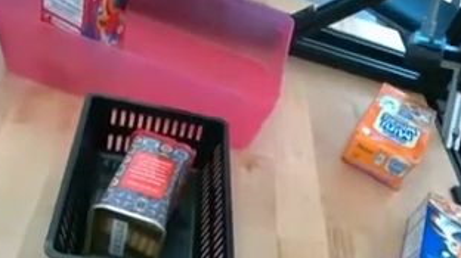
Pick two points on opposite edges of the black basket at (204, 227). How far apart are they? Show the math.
Physical size ≈ 11.0 cm
Edges: (62, 184), (231, 217)
Size in pixels = √((231 - 62)² + (217 - 184)²) = 172 px
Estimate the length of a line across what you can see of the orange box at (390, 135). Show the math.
Physical size ≈ 7.2 cm
Edges: (362, 119), (422, 153)
Size in pixels = √((422 - 362)² + (153 - 119)²) = 69 px
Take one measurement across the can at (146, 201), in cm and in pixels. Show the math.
Physical size ≈ 4.1 cm
Edges: (107, 187), (171, 210)
Size in pixels = √((171 - 107)² + (210 - 187)²) = 68 px
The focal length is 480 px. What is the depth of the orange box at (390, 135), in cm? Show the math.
Distance = focal length × physical size / size in pixels = 480 × 7.2 / 69 = 50.1 cm
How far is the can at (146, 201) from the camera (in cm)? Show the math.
Distance = focal length × physical size / size in pixels = 480 × 4.1 / 68 = 28.9 cm
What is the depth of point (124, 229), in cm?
30.1
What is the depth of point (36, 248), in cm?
32.4
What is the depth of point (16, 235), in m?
0.33
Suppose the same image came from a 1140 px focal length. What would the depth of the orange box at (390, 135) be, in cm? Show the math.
Distance = focal length × physical size / size in pixels = 1140 × 7.2 / 69 = 119.0 cm
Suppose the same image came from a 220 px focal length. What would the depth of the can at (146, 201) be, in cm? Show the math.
Distance = focal length × physical size / size in pixels = 220 × 4.1 / 68 = 13.3 cm
